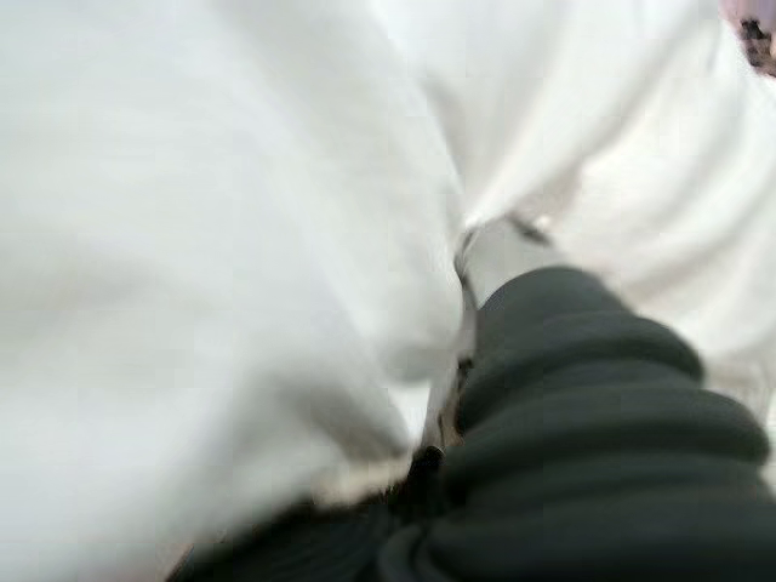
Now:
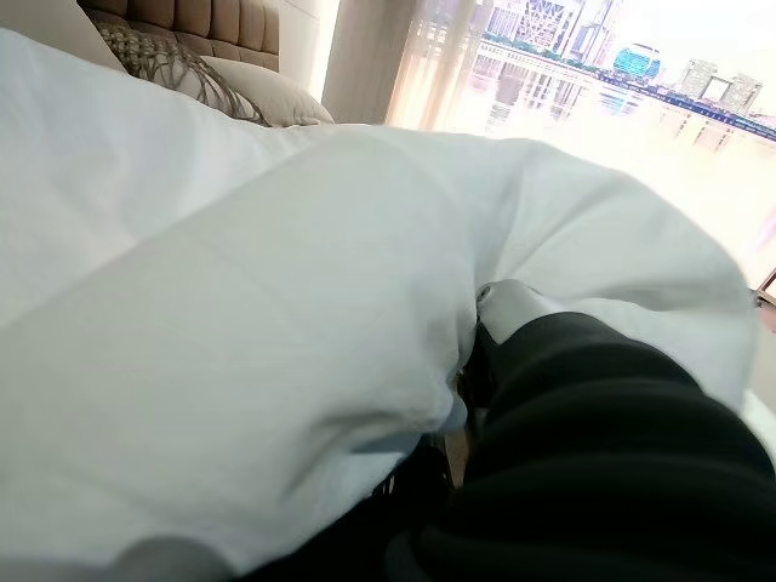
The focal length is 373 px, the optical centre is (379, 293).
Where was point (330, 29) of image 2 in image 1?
out of view
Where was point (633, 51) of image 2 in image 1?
out of view
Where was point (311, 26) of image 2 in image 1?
out of view
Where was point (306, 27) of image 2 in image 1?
out of view
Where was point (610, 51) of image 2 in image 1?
out of view
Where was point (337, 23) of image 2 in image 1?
out of view
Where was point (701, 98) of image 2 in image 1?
out of view
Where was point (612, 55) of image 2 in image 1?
out of view
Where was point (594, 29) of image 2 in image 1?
out of view
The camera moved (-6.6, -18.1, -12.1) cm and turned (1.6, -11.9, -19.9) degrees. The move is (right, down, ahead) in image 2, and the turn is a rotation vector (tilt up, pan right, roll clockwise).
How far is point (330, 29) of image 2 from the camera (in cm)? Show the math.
In image 1: out of view, so can't triangulate
Depth by eye: about 224.4 cm
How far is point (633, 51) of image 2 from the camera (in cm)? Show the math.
In image 1: out of view, so can't triangulate
Depth by eye: about 200.1 cm
